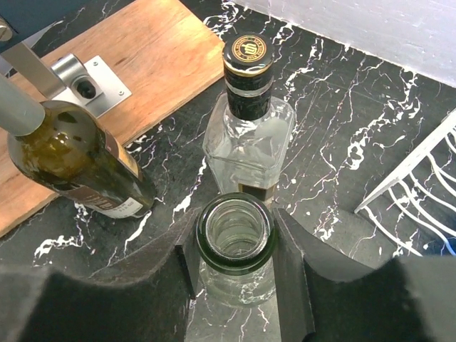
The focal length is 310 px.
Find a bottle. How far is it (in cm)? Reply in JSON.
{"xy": [68, 153], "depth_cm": 24.2}
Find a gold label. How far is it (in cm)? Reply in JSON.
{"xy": [248, 45], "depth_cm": 16.7}
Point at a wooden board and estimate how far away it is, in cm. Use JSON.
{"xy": [155, 44], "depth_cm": 50.5}
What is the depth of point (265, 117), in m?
0.219
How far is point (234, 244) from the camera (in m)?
0.129
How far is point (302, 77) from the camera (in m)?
0.490
